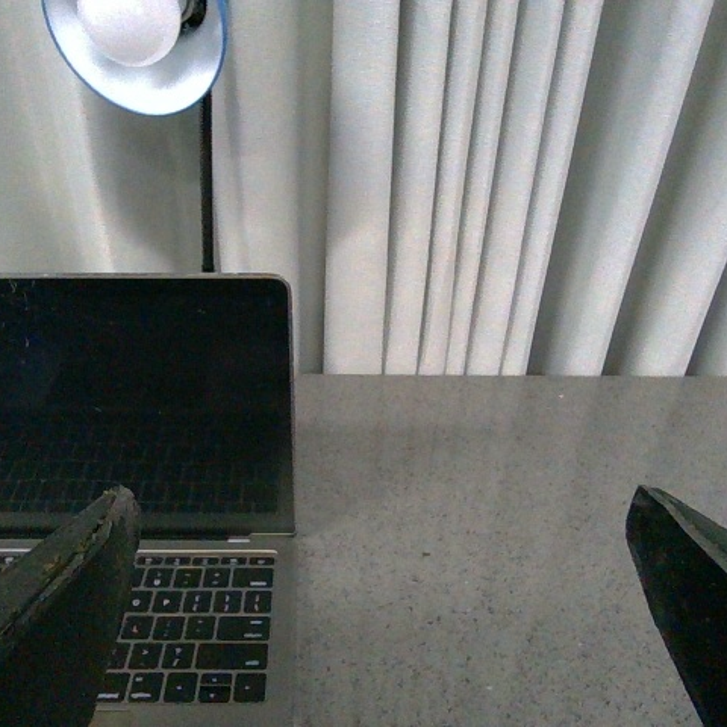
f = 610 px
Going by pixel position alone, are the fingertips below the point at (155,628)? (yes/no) no
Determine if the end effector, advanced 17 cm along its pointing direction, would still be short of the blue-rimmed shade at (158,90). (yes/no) yes
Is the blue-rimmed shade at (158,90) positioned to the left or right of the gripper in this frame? left
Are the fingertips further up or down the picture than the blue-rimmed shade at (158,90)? down
